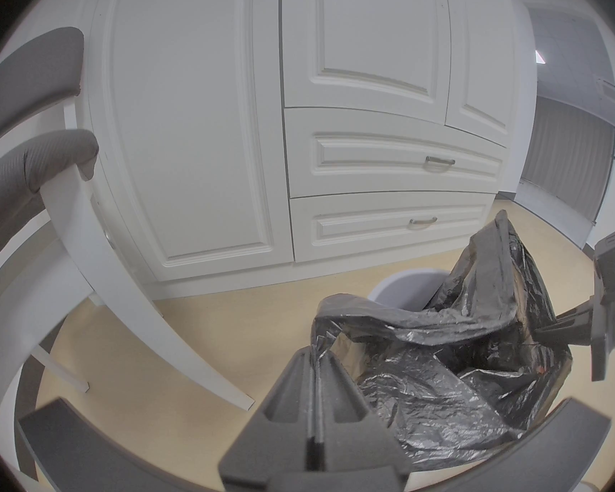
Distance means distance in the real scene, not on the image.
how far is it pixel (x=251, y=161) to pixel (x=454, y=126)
20.2 inches.
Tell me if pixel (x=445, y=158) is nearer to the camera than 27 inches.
Yes.
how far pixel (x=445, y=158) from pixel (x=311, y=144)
14.7 inches.
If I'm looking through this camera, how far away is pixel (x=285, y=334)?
16.3 inches.
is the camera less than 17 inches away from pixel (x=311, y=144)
Yes.
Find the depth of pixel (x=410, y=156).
15.2 inches.
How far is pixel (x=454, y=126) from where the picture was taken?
13.9 inches.
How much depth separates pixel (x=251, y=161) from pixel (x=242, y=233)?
3.3 inches.
